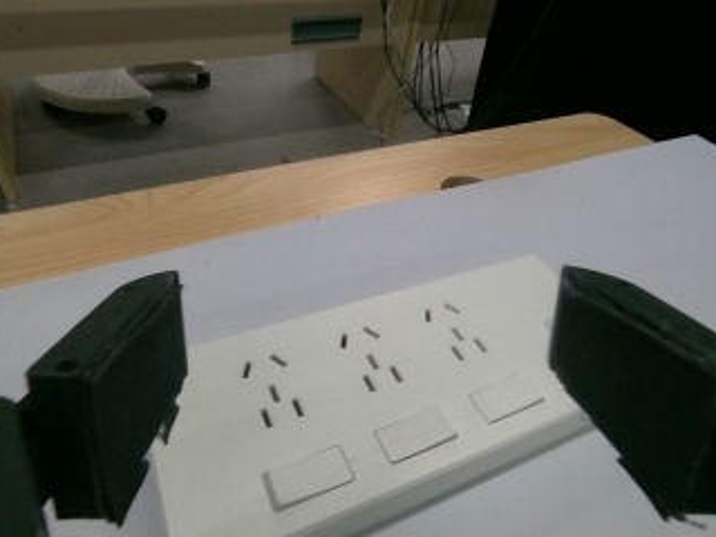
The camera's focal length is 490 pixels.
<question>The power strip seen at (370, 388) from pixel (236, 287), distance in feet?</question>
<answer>approximately 0.3 feet</answer>
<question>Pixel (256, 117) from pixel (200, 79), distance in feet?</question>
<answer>approximately 1.1 feet</answer>
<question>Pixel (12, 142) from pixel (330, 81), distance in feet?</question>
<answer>approximately 3.7 feet</answer>
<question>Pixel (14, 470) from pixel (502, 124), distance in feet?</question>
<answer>approximately 4.9 feet</answer>
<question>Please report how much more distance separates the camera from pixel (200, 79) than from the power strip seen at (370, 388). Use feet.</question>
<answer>approximately 5.4 feet</answer>
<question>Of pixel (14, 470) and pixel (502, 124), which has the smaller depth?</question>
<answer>pixel (14, 470)</answer>
